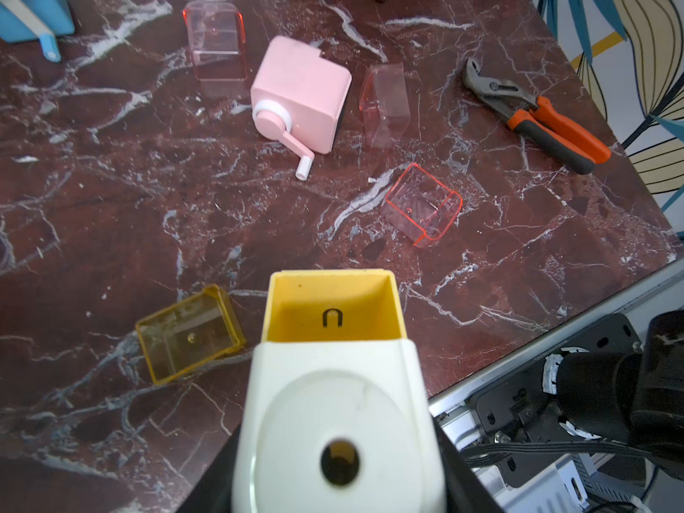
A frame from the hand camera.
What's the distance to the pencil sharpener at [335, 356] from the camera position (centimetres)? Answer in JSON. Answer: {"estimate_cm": 7.6}
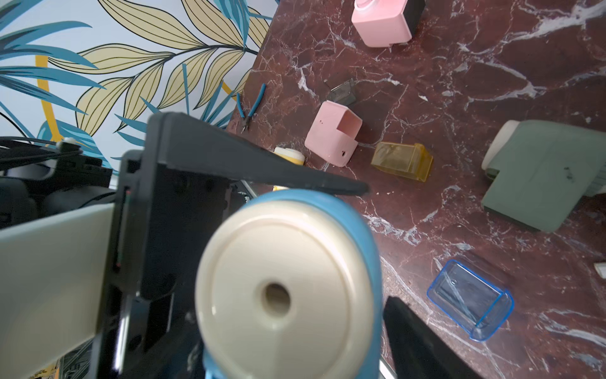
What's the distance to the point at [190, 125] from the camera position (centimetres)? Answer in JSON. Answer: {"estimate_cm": 8.0}
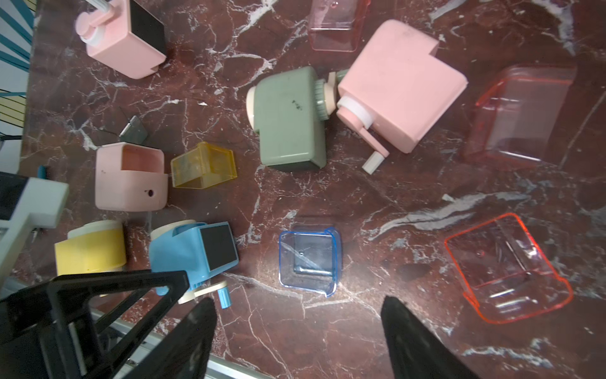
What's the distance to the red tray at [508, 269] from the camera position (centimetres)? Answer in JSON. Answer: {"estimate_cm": 17.4}
